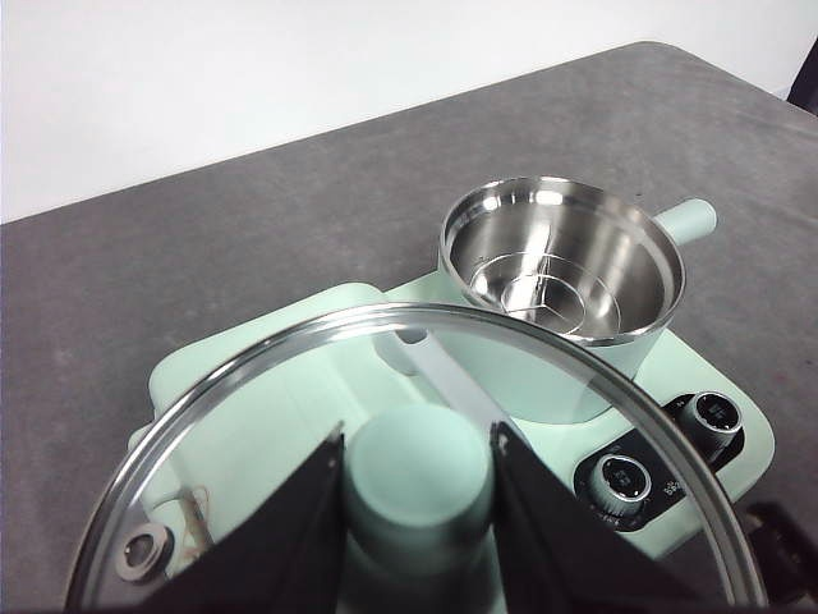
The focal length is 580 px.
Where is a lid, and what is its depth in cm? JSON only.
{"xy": [390, 457], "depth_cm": 10.3}
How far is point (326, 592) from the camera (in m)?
0.10
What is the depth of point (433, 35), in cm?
71.7
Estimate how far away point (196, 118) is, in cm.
61.4
